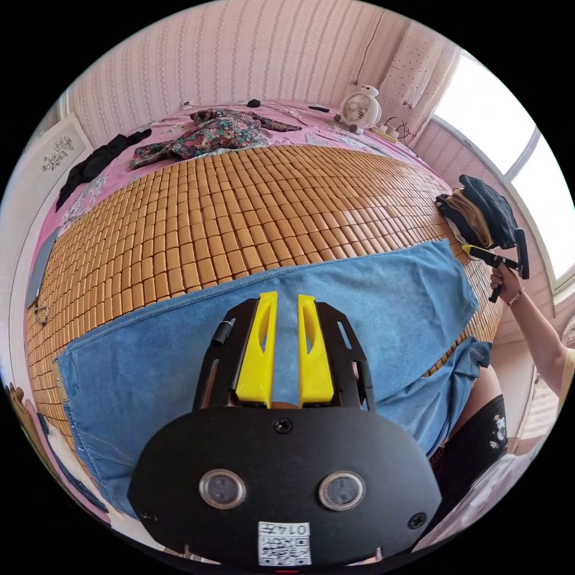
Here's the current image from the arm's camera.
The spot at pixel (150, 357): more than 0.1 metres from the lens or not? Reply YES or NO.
YES
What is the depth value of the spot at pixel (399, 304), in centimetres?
27
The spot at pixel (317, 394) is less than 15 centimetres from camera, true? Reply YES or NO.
YES
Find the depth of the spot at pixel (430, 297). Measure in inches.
11
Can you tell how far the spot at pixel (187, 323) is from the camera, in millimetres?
204
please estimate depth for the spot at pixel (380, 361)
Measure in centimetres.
23
